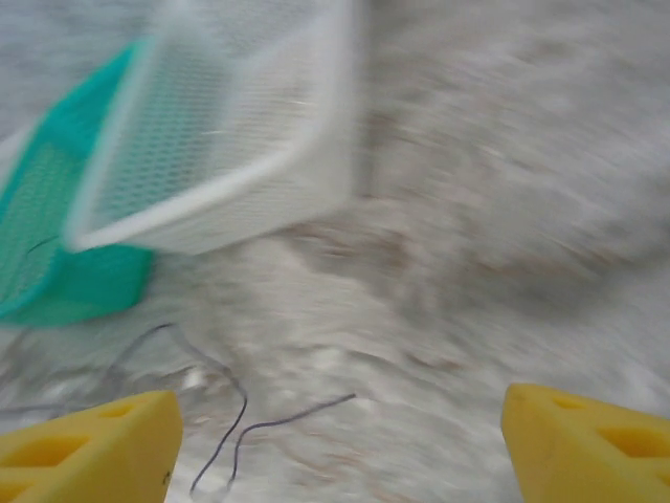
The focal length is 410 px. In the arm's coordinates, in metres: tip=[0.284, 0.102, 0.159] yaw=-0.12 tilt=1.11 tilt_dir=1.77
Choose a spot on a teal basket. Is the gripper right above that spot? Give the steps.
Teal basket: at (52, 287)
Where the gripper would land: (503, 461)
Gap right in the picture ≈ -0.309 m
Gap up in the picture ≈ 0.141 m
Picture right, in the arm's axes = (cos(yaw), sin(yaw)) = (cos(-0.12), sin(-0.12)) = (0.993, -0.120)
Picture up, in the arm's axes = (-sin(yaw), cos(yaw)) = (0.120, 0.993)
Move = gap right · picture right + gap up · picture up = -0.309 · (0.993, -0.120) + 0.141 · (0.120, 0.993) = (-0.290, 0.177) m
Target = tip + move = (0.284, 0.102) + (-0.290, 0.177) = (-0.006, 0.279) m
Length of the move = √((-0.290)² + 0.177²) = 0.340 m
Lined up (within 0.02 m)? 0.340 ≥ 0.02, so no
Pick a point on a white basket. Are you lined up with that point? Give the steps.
White basket: at (228, 146)
Where the gripper would land: (503, 461)
Gap right in the picture ≈ -0.221 m
Gap up in the picture ≈ 0.330 m
Picture right, in the arm's axes = (cos(yaw), sin(yaw)) = (cos(-0.12), sin(-0.12)) = (0.993, -0.120)
Picture up, in the arm's axes = (-sin(yaw), cos(yaw)) = (0.120, 0.993)
Move = gap right · picture right + gap up · picture up = -0.221 · (0.993, -0.120) + 0.330 · (0.120, 0.993) = (-0.180, 0.354) m
Target = tip + move = (0.284, 0.102) + (-0.180, 0.354) = (0.104, 0.456) m
Length of the move = √((-0.180)² + 0.354²) = 0.397 m
Lined up (within 0.02 m)? 0.397 ≥ 0.02, so no
